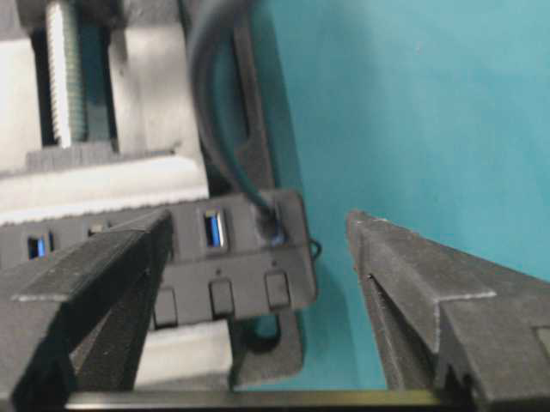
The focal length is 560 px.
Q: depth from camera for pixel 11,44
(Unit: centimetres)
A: 24
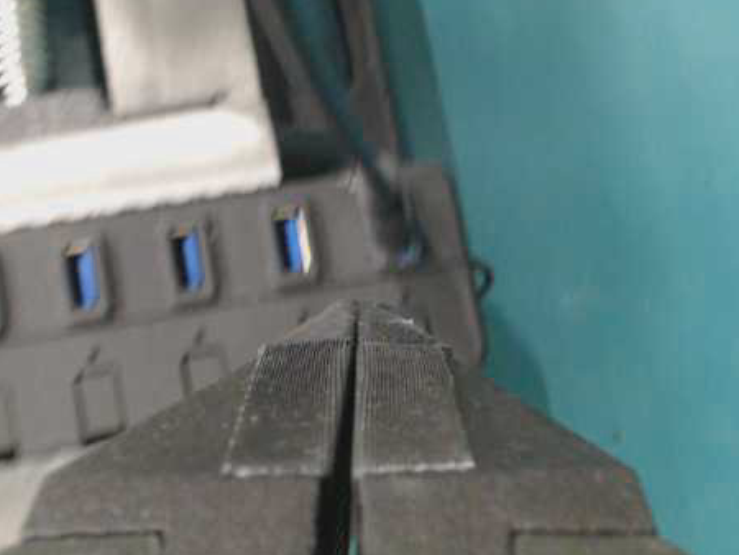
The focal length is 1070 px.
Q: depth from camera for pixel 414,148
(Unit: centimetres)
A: 27
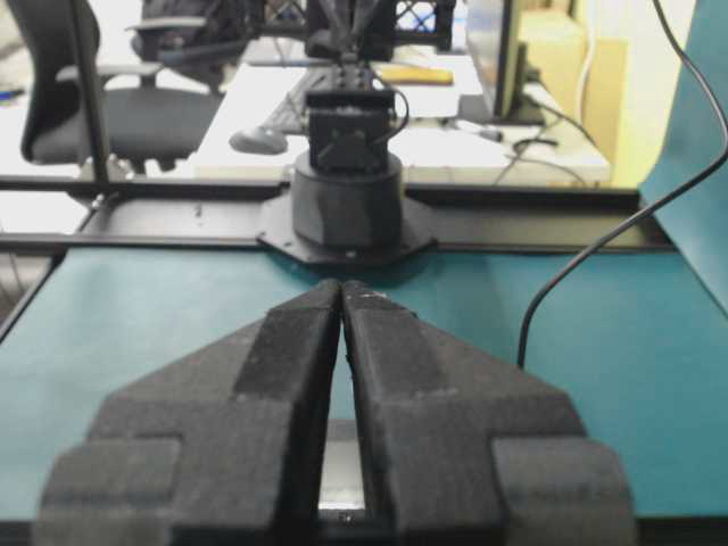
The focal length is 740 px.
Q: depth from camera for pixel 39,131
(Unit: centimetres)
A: 171
